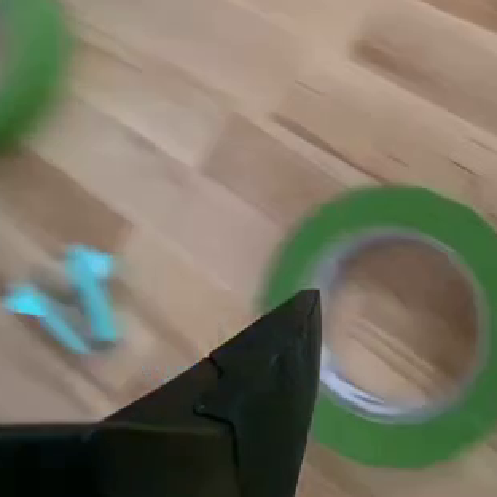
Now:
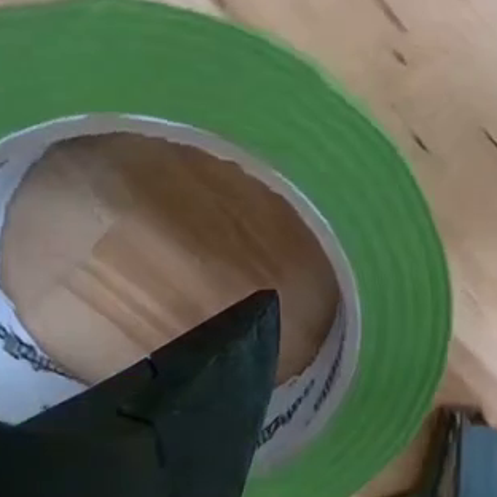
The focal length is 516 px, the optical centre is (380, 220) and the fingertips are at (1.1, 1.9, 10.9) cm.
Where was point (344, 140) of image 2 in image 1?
[450, 215]
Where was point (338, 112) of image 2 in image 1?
[444, 204]
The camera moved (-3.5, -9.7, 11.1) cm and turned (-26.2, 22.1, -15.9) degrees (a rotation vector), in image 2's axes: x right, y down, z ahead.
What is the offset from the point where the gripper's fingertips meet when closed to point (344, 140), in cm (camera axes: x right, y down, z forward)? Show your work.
In image 1: (450, 215)
Lens distortion: small
With the camera's turn undone = (450, 215) rotated by (26.2, -22.1, 15.9) degrees = (279, -50)
Shift in y = -50 - 140 = -190 px
Pixels from centre = -50 - 220 = -270 px
Depth = (focal length * move down - pixels from centre * move ahead) / shift = (516 * (-9.7) - (-270) * 11.1) / (-190) = (-5005.2 - (-2997)) / (-190) = -2008.2 / (-190) = 10.6 cm
Right of the camera = (x - centre x) * depth / focal length = (344 - 380) * 10.6 / 516 = -0.7 cm
Down from the camera = (y - centre y) * depth / focal length = (140 - 220) * 10.6 / 516 = -1.6 cm
Offset = (right, down, depth) - fingertips = (-0.7, -1.6, 10.6) - (1.1, 1.9, 10.9) = (-1.8, -3.5, -0.3) cm
Between the fingers? no
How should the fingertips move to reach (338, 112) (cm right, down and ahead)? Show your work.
In image 1: (444, 204)
Lens distortion: small
With the camera's turn undone = (444, 204) rotated by (26.2, -22.1, 15.9) degrees = (275, -66)
Shift in y = -66 - 112 = -178 px
Pixels from centre = -66 - 220 = -286 px
Depth = (focal length * move down - pixels from centre * move ahead) / shift = (516 * (-9.7) - (-286) * 11.1) / (-178) = (-5005.2 - (-3174.6)) / (-178) = -1830.6 / (-178) = 10.3 cm
Right of the camera = (x - centre x) * depth / focal length = (338 - 380) * 10.3 / 516 = -0.8 cm
Down from the camera = (y - centre y) * depth / focal length = (112 - 220) * 10.3 / 516 = -2.2 cm
Offset = (right, down, depth) - fingertips = (-0.8, -2.2, 10.3) - (1.1, 1.9, 10.9) = (-1.9, -4.1, -0.6) cm
Between the fingers? no
